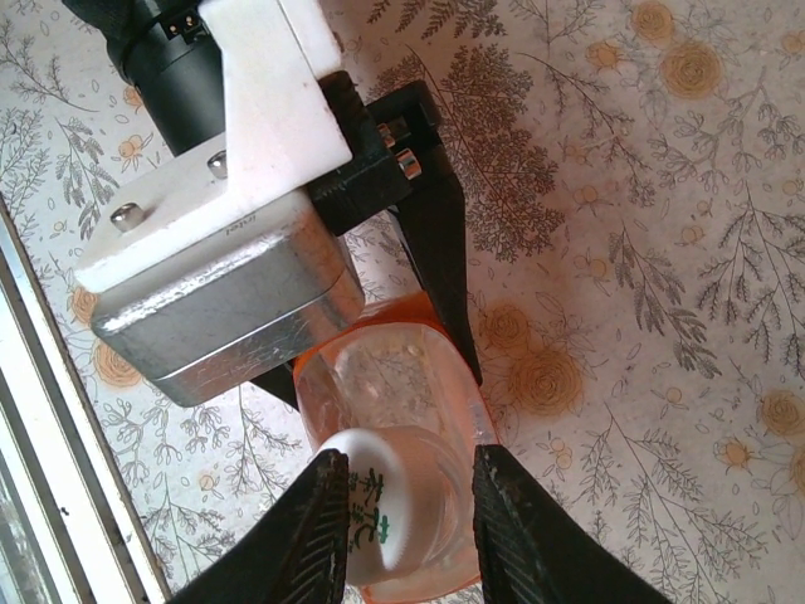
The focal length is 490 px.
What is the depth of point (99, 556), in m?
0.297
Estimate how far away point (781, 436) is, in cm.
28.9
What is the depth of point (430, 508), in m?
0.100
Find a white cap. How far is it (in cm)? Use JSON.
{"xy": [398, 485], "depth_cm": 9.7}
